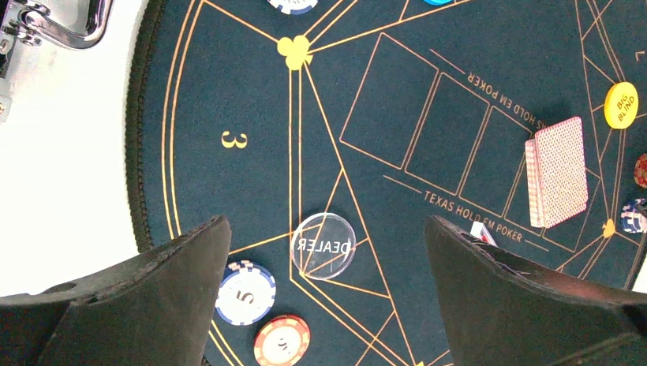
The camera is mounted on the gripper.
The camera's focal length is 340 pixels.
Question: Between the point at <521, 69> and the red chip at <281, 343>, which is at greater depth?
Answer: The point at <521, 69>, I'd say.

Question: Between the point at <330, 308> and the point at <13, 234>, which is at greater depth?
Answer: The point at <330, 308>, I'd say.

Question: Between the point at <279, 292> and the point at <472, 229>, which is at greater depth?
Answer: The point at <472, 229>, I'd say.

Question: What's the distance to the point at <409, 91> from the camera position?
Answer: The depth is 268 millimeters.

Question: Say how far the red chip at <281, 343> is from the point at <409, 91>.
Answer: Around 215 millimeters, point to point.

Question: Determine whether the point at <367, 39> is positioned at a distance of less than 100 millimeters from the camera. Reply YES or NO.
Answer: NO

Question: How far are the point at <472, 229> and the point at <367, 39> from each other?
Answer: Just about 191 millimeters.

